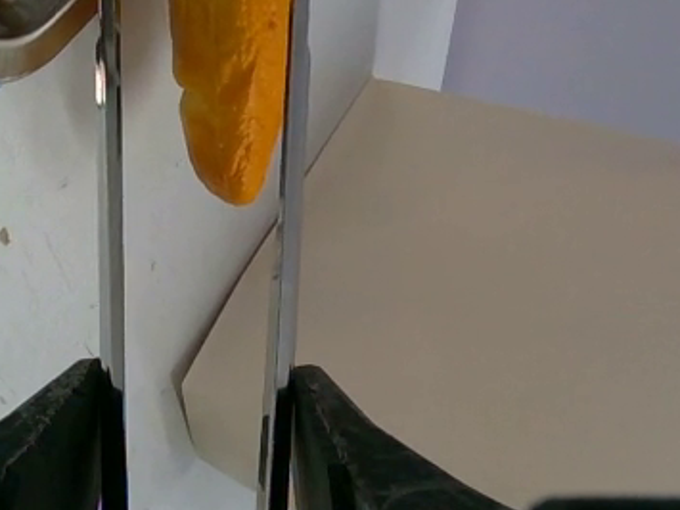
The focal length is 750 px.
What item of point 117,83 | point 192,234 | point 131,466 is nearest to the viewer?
point 117,83

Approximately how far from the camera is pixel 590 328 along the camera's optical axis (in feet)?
1.35

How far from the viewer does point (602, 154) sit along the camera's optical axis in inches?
18.21

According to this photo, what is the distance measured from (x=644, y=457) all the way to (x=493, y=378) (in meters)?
0.08

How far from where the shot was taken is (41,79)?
216mm

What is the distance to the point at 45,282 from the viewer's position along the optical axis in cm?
25.4

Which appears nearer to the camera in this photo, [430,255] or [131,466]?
[131,466]

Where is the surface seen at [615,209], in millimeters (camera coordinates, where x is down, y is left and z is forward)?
(-24, -150, 443)

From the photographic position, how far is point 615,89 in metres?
0.69

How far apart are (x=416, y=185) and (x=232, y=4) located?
27.2 cm

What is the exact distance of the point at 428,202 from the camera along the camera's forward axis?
17.98 inches

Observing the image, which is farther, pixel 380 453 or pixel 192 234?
pixel 192 234

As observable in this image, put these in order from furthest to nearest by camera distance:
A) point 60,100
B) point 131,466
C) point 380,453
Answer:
point 131,466 > point 60,100 > point 380,453

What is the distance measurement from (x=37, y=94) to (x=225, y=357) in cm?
21.4

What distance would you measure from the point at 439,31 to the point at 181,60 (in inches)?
19.16

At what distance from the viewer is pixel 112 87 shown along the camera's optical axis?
0.821 feet

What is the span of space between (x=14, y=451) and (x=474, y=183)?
0.40m

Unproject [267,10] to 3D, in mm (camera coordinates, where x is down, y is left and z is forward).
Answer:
(-67, 21, 210)

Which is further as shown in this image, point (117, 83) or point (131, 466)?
point (131, 466)

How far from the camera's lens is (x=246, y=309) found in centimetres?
41.8

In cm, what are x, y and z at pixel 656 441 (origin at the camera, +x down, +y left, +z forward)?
(9.1, -15.2, 38.7)

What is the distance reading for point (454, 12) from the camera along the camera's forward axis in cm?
69.8

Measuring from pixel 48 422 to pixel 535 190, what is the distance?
38.7 centimetres
